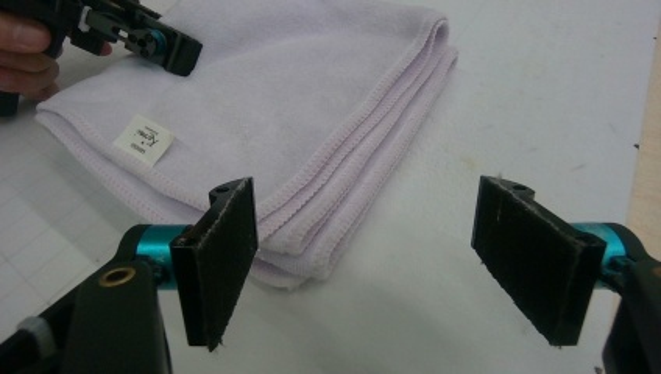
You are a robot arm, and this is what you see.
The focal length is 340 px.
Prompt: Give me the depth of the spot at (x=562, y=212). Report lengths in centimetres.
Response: About 15.6 centimetres.

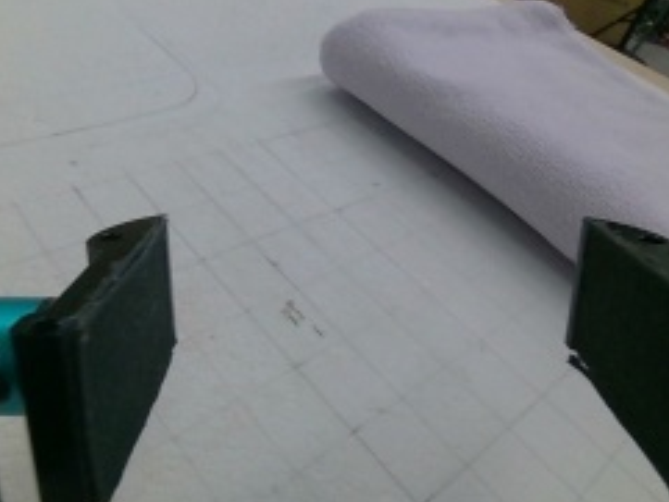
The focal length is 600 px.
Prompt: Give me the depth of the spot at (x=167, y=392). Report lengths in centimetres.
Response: About 15.2 centimetres.

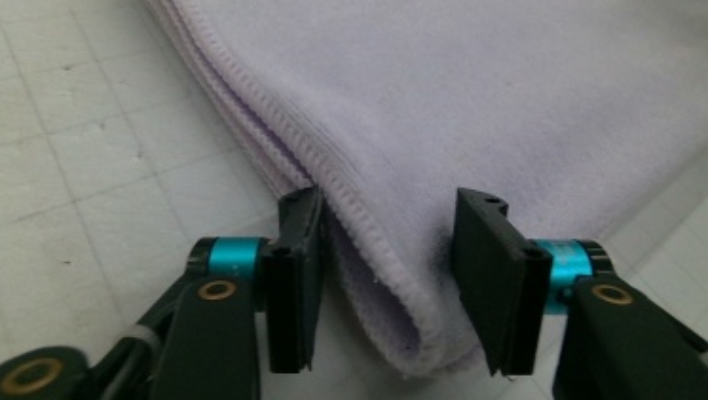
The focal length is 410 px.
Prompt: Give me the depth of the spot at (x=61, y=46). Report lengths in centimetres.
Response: About 12.7 centimetres.

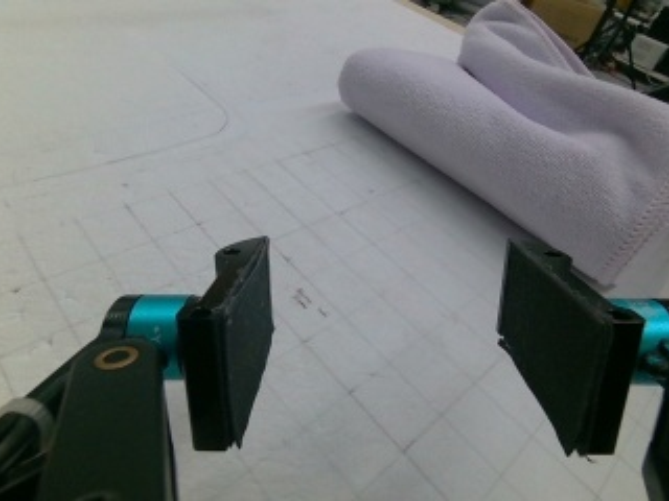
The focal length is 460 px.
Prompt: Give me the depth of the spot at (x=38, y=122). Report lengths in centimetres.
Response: About 22.1 centimetres.

